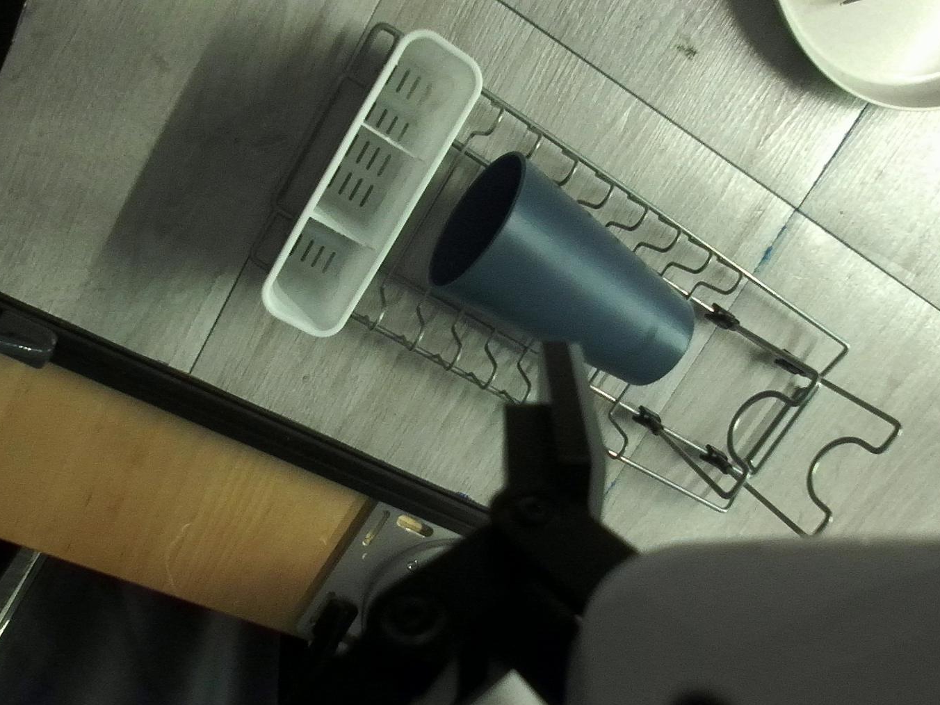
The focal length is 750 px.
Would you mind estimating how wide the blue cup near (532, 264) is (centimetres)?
7.0

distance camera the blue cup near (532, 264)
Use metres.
0.372

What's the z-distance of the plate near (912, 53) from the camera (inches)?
19.5

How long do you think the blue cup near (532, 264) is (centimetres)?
15.1

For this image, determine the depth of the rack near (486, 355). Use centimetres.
51.1

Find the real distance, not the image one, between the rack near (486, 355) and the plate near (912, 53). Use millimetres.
346

